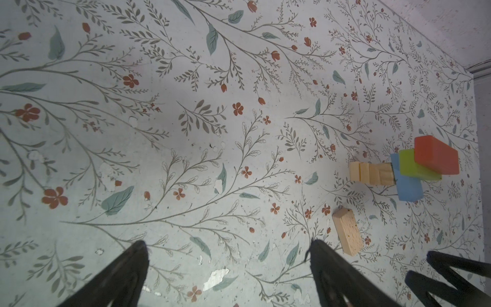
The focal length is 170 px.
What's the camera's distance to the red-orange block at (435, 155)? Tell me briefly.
195 mm, roughly.

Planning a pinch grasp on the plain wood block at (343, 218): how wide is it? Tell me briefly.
roughly 33 mm

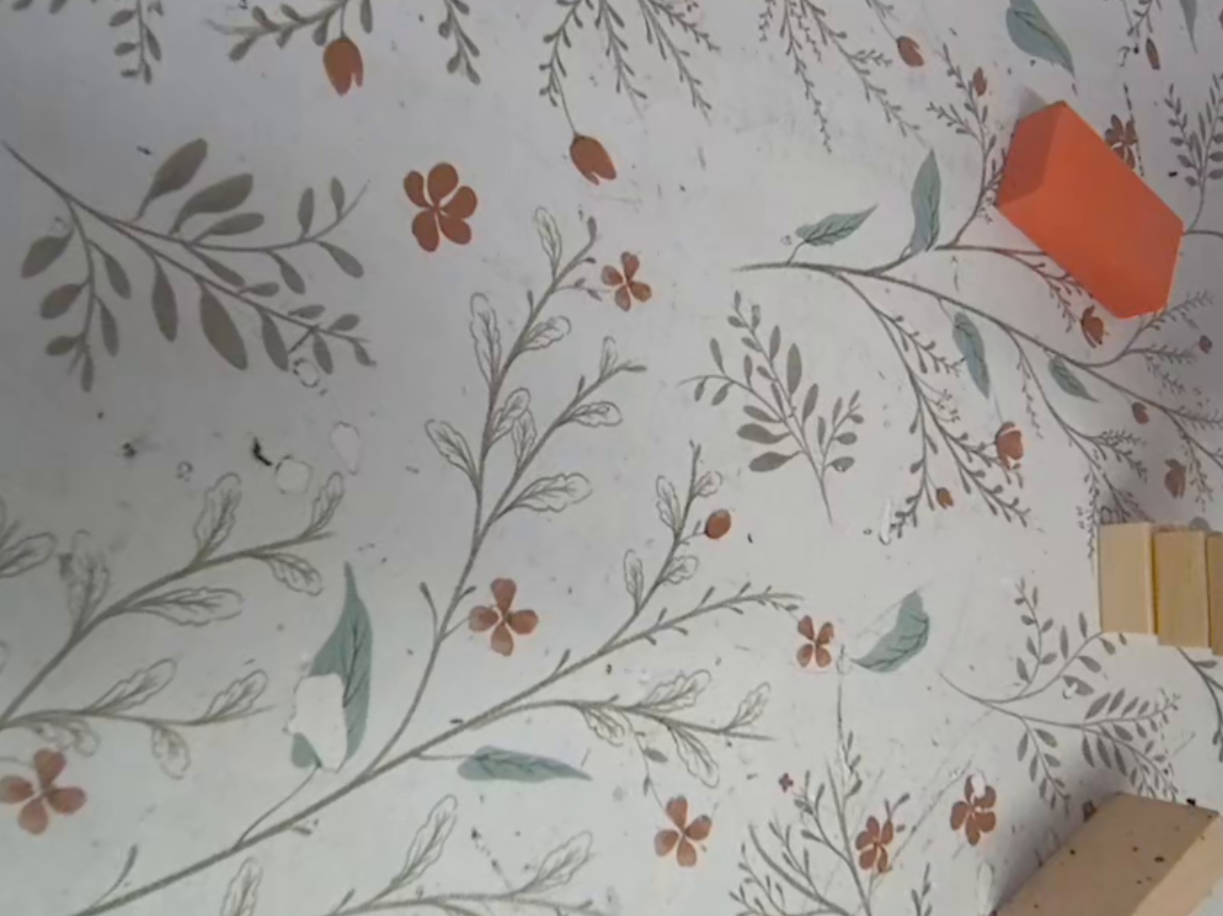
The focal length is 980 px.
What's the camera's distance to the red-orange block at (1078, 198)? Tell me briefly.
276 mm, roughly.

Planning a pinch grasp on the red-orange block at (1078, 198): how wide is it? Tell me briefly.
roughly 34 mm

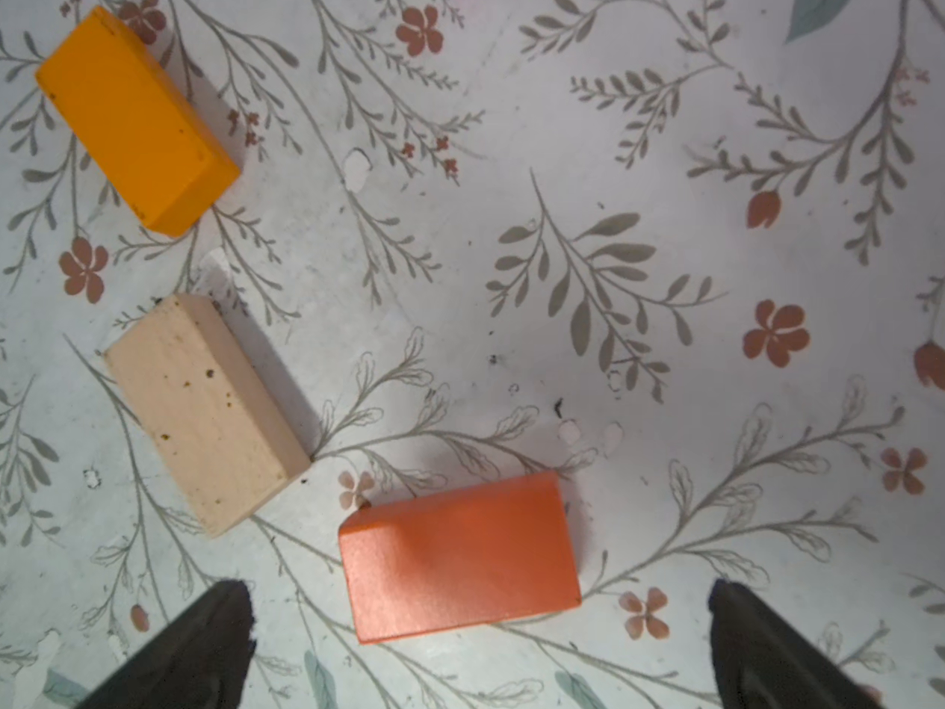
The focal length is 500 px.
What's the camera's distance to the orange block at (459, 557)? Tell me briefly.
129 mm, roughly.

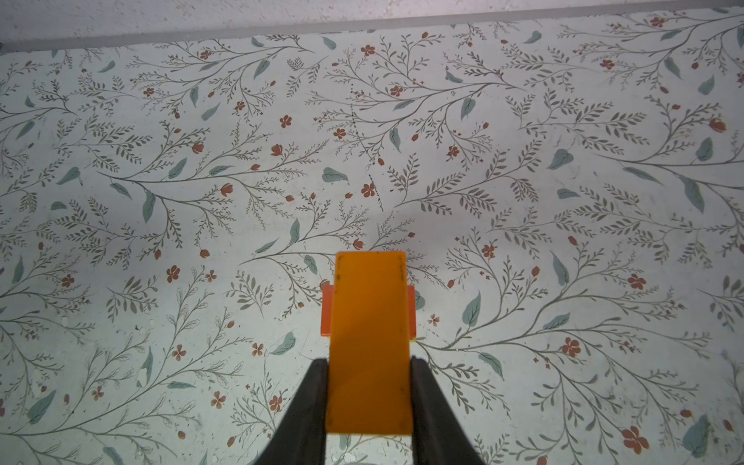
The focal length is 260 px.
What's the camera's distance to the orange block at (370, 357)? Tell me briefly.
89 mm, roughly.

